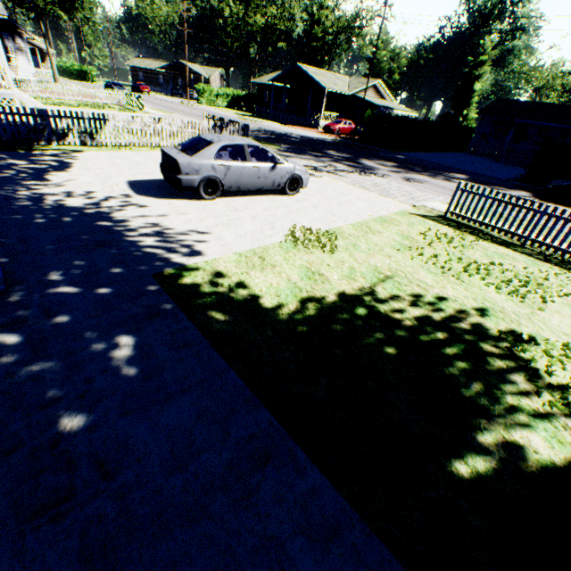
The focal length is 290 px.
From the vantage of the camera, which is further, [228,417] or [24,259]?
[24,259]

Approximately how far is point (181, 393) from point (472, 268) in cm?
691

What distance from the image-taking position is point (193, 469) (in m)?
2.53

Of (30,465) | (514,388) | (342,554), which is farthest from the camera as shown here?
(514,388)

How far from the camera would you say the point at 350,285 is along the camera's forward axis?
5551mm

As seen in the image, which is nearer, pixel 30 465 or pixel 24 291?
pixel 30 465

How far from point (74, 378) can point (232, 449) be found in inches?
75.3

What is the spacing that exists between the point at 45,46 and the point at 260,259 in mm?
86571

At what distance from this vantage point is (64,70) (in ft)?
230

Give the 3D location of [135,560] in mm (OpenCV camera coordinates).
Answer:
(-1057, 1936, 2008)

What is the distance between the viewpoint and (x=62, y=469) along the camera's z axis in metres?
2.40

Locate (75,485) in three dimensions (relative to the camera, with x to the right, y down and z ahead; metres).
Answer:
(-1.71, 1.63, 2.32)

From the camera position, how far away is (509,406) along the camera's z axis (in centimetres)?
360

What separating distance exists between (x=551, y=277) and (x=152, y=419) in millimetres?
9229

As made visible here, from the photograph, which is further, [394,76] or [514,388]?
[394,76]

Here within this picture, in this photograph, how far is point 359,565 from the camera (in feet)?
7.05

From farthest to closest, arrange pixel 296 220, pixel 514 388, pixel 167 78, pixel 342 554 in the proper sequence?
1. pixel 167 78
2. pixel 296 220
3. pixel 514 388
4. pixel 342 554

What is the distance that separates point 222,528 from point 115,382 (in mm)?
1854

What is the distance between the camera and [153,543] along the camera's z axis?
209cm

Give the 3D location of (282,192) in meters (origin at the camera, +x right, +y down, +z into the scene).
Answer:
(-0.11, -3.39, 10.38)

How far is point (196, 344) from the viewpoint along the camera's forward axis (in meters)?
3.75

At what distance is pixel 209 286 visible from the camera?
488 centimetres

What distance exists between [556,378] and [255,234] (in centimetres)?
603
